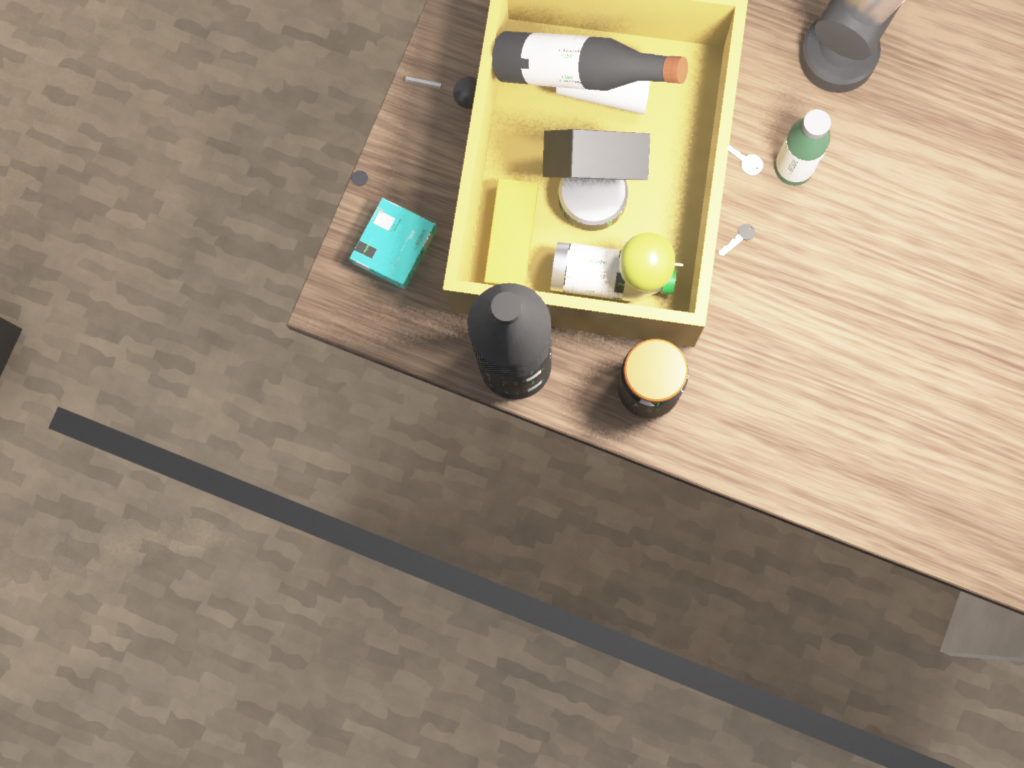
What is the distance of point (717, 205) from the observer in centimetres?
156.9

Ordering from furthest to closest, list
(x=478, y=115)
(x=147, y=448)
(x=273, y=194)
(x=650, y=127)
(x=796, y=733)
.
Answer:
(x=273, y=194), (x=796, y=733), (x=650, y=127), (x=478, y=115), (x=147, y=448)

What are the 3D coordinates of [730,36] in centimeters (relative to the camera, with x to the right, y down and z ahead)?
(26.0, -41.4, 162.9)

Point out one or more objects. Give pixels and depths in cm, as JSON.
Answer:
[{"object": "box", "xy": [596, 154], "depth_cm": 155.8}, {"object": "jar", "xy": [652, 378], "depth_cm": 153.6}]

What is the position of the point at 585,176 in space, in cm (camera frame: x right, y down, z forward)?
(8.4, -23.6, 155.7)

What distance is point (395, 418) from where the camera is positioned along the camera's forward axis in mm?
2522

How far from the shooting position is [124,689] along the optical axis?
245.4 cm

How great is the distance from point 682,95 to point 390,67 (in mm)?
1057

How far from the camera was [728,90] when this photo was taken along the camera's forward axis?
1592 mm

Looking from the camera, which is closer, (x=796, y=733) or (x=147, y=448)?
(x=147, y=448)

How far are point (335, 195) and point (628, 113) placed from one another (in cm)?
100.8

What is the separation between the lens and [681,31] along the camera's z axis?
1.70 metres

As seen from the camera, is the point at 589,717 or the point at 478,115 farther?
the point at 589,717

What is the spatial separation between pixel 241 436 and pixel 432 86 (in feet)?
3.32

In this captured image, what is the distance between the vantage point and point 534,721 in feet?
7.95

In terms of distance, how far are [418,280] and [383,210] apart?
0.314ft

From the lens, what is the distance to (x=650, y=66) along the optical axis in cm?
152.4

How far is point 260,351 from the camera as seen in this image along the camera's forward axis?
2.55 metres
